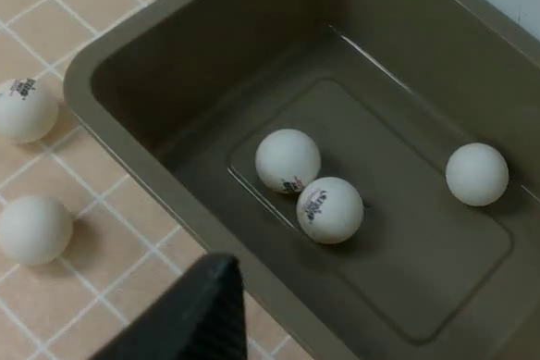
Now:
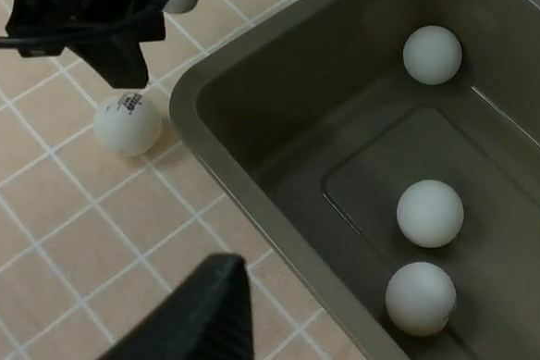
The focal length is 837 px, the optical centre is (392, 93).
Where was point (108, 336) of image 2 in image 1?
[16, 320]
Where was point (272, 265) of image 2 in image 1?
[180, 241]
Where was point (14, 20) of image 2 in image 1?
moved
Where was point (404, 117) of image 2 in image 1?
[305, 90]
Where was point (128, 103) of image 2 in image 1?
[22, 88]
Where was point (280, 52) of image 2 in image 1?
[176, 30]
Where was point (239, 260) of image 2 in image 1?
on the gripper
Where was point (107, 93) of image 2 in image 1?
out of view
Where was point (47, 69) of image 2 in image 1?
out of view
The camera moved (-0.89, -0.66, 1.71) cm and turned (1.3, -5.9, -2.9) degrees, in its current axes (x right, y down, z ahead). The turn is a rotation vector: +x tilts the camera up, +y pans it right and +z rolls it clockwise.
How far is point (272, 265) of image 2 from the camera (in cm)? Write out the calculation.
In image 1: (180, 241)
Lens distortion: small
With the camera's turn undone = (180, 241) rotated by (-1.3, 5.9, 2.9) degrees = (261, 249)
Parallax in y = 249 - 265 = -16 px
Pixels from centre = 249 - 93 = 156 px
Depth = (focal length * move down - pixels from centre * move ahead) / parallax = (837 * (-0.66) - 156 * 1.71) / (-16) = (-552.42 - 266.76) / (-16) = -819.18 / (-16) = 51.2 cm
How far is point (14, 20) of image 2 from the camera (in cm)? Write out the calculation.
In image 1: it moved, so can't triangulate
Estimated depth: about 39.6 cm
